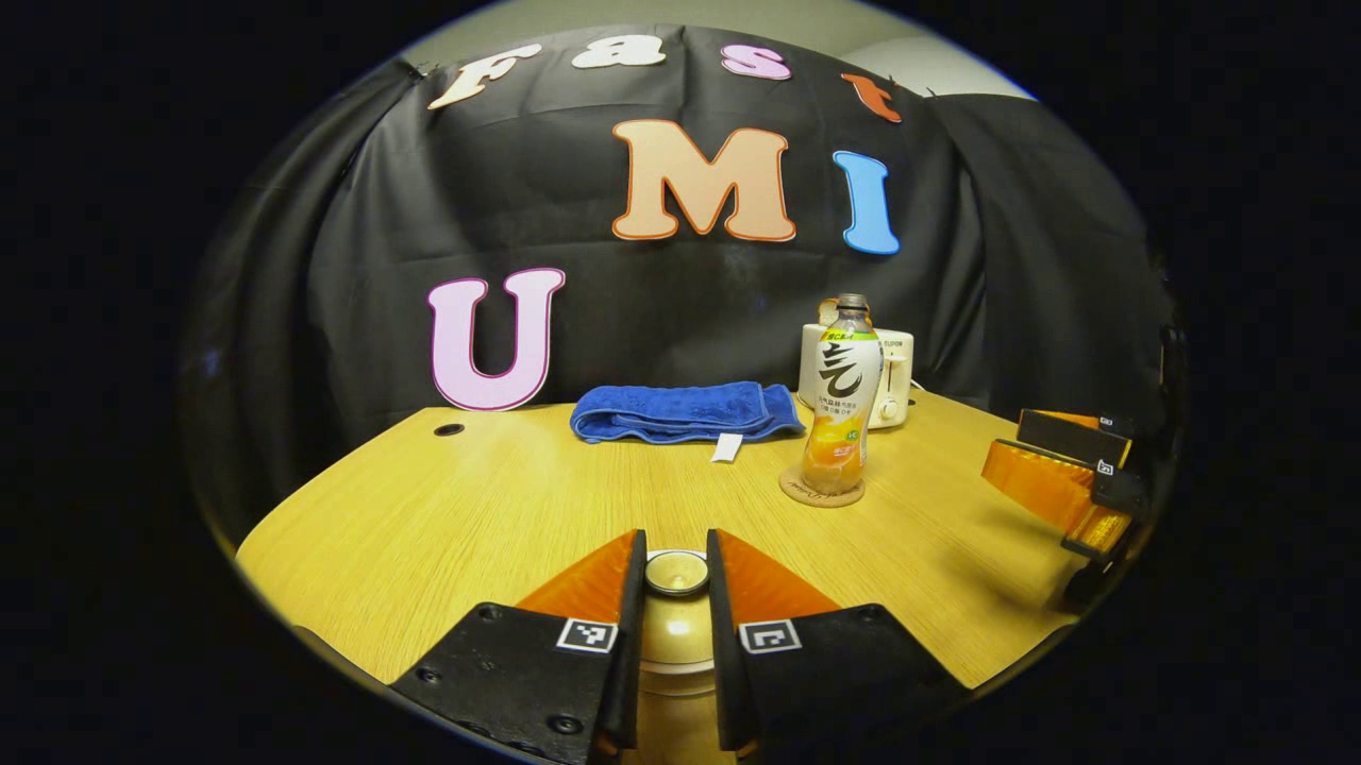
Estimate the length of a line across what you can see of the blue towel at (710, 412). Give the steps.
True size: about 35.0 cm
Edge pixels: (571, 416), (793, 410)
Apparent size = sqrt((793 - 571)^2 + (416 - 410)^2) = 222 px
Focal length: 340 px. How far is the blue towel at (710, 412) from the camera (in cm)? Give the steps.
Depth = focal length * true size / apparent size = 340 * 35.0 / 222 = 53.6 cm
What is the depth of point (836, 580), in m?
0.189
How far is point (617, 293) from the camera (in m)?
0.666
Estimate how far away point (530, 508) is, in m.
0.288
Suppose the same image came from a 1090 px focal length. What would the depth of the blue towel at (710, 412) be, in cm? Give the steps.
Depth = focal length * true size / apparent size = 1090 * 35.0 / 222 = 171.8 cm
